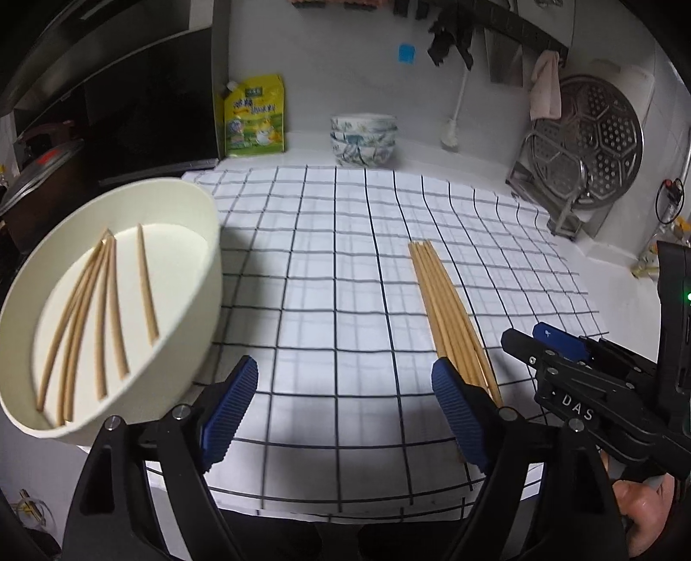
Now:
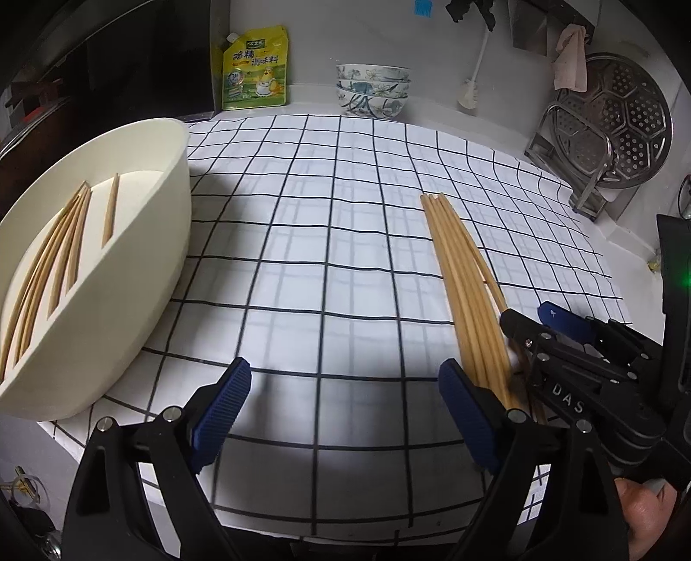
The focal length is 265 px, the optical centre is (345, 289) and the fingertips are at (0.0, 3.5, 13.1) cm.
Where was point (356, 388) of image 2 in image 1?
[364, 404]
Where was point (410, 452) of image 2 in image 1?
[407, 448]
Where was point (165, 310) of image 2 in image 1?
[209, 352]
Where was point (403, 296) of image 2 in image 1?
[396, 333]
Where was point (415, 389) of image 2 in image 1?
[408, 402]
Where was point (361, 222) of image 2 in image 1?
[360, 273]
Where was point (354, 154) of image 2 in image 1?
[350, 206]
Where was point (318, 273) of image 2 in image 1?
[329, 318]
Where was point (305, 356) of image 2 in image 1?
[325, 383]
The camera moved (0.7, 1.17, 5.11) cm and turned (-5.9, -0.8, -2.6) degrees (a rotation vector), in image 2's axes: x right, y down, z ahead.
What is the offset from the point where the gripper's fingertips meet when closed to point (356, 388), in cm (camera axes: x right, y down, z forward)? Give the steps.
In image 1: (364, 404)
Lens distortion: too large to triangulate
Estimated depth ≈ 13.3 cm
Right of the camera ≈ 0.6 cm
Down from the camera ≈ 5.2 cm
From the fingertips = (right, down, depth) − fingertips = (0.6, 5.2, 13.3) − (0.0, 3.5, 13.1) = (0.6, 1.7, 0.2) cm
If I closed now, would that point be between the fingertips? maybe
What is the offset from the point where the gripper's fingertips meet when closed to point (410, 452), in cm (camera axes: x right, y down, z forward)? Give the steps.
In image 1: (407, 448)
Lens distortion: too large to triangulate
Estimated depth ≈ 11.5 cm
Right of the camera ≈ 3.4 cm
Down from the camera ≈ 8.4 cm
From the fingertips = (right, down, depth) − fingertips = (3.4, 8.4, 11.5) − (0.0, 3.5, 13.1) = (3.4, 4.9, -1.6) cm
If I closed now, would that point be between the fingertips? no
